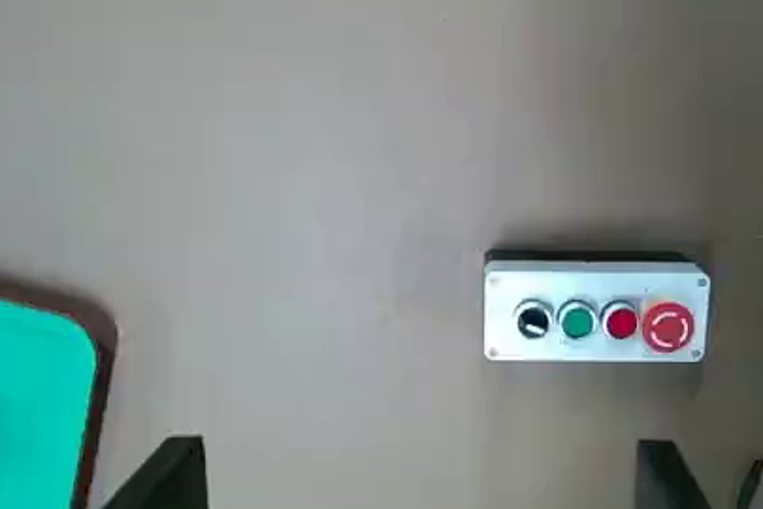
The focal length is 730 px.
Prompt: Which side of the fingers is the control box at 594,310 on, and how far over? No need to be exact. Reply in plain English.
Response: Roughly 10 centimetres to the right.

Prompt: The control box at 594,310: how far in front of the fingers, along the direction the hand points? No need to be exact. Reply in plain English.
Response: 39 centimetres more.

